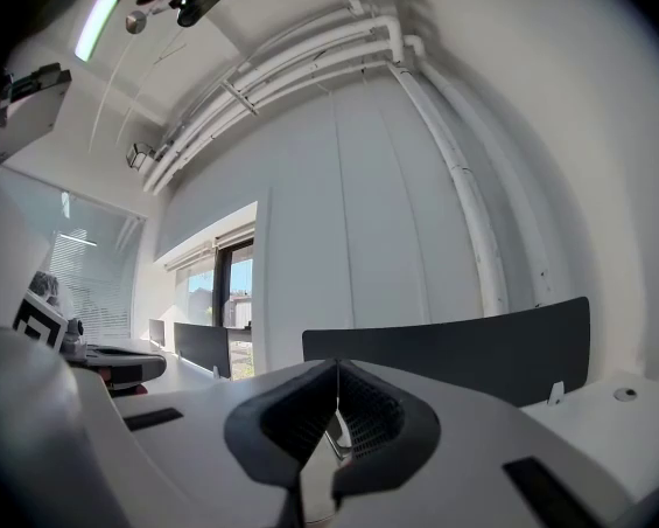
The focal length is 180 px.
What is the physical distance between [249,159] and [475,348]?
173.6cm

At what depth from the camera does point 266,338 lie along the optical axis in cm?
82.2

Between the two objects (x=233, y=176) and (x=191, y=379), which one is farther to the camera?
(x=233, y=176)

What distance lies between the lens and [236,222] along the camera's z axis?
1265 mm

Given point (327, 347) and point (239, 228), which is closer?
point (327, 347)

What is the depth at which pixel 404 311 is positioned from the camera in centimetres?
61.7

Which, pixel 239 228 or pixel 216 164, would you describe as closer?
pixel 239 228

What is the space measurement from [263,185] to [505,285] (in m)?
1.370

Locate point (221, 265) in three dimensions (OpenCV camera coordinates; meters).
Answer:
(-0.984, 0.008, 1.485)

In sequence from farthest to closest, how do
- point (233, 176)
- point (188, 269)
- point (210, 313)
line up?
point (188, 269), point (210, 313), point (233, 176)

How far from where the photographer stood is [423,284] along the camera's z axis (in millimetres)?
608

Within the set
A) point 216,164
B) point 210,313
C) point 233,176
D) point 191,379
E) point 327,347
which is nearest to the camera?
point 327,347

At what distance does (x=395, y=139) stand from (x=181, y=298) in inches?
99.28

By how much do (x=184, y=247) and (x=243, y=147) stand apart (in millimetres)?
1110

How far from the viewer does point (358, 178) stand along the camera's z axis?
32.40 inches

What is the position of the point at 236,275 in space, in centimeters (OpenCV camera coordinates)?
(-79.4, 8.8, 142.2)

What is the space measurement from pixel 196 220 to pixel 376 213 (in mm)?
1610

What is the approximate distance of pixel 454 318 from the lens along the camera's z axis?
53.6 centimetres

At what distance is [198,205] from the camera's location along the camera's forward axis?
149.1 cm

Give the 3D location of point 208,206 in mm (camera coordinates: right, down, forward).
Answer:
(-1076, -517, 1387)

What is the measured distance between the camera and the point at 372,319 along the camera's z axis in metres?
0.657

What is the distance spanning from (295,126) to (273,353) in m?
1.506

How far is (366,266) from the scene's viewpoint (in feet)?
2.342
